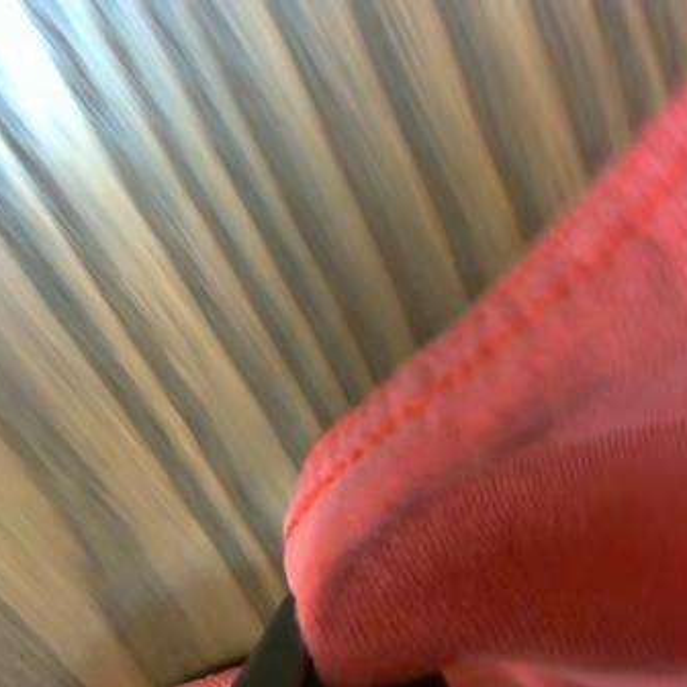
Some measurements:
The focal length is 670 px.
### For alignment with the red cloth @ (x=645, y=514), what lateral step should the arm take? I need it in centimeters.
right 4.5cm

### How far up or down in the gripper frame must the TCP shift to be aligned with the red cloth @ (x=645, y=514)? I need it in centimeters.
up 1.0cm

### How far forward, along the gripper's axis, is the red cloth @ (x=645, y=514) from the tips of the jaws? I need it in centimeters.
0.8cm

